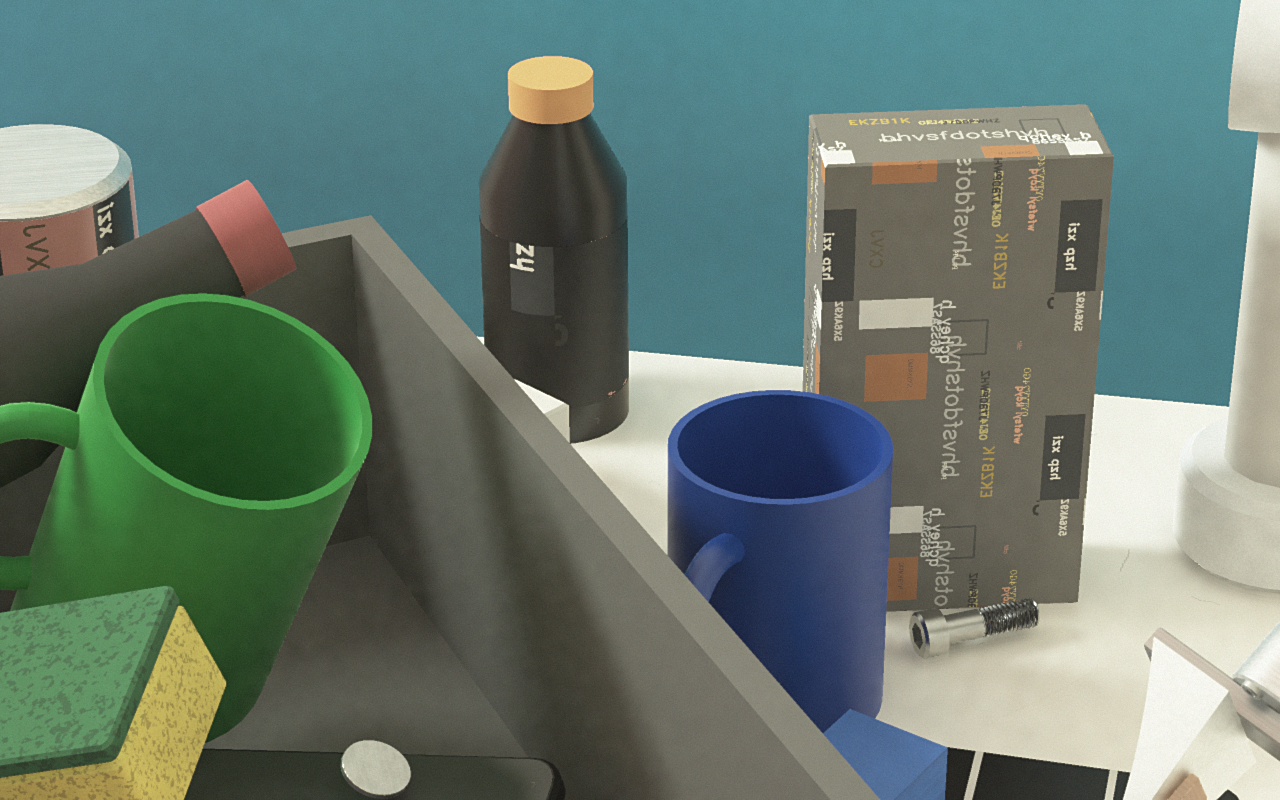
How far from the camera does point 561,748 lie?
0.88m

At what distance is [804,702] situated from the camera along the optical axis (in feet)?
2.98

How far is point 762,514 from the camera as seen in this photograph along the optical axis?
0.87m

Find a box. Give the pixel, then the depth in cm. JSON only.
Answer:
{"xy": [965, 333], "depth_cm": 93.6}

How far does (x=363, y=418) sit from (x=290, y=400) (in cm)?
4.0

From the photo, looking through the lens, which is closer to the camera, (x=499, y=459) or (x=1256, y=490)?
(x=499, y=459)

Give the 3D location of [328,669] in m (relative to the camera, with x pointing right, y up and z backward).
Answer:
(-0.101, -0.087, -0.954)

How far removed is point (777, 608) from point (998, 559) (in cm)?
11.9

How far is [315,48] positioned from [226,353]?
1.498ft

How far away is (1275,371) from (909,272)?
0.14 metres

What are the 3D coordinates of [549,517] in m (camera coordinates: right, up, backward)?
(-0.026, -0.034, -0.846)

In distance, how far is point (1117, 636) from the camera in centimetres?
97.4

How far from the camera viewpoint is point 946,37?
4.010 feet

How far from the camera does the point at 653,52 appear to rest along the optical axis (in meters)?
1.25

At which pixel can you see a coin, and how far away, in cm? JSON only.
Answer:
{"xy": [375, 769], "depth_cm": 82.8}

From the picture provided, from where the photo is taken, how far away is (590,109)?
1.04 meters

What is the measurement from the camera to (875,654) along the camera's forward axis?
0.92m

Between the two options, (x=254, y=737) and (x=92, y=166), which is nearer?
(x=254, y=737)

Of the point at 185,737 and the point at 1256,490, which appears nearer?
the point at 185,737
